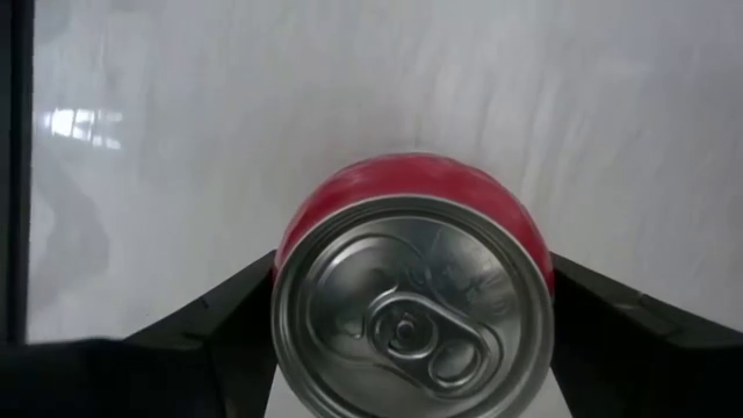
- does the red cola can fall within 0.02 meters of gripper tips
Return a boolean.
- False
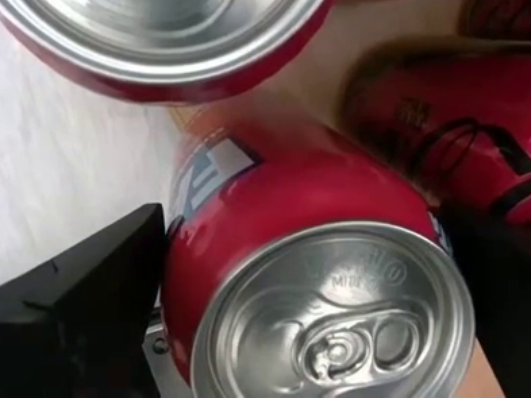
- does the red cola can at (315, 297) fall within 0.01 meters of gripper tips
Return a boolean.
- False
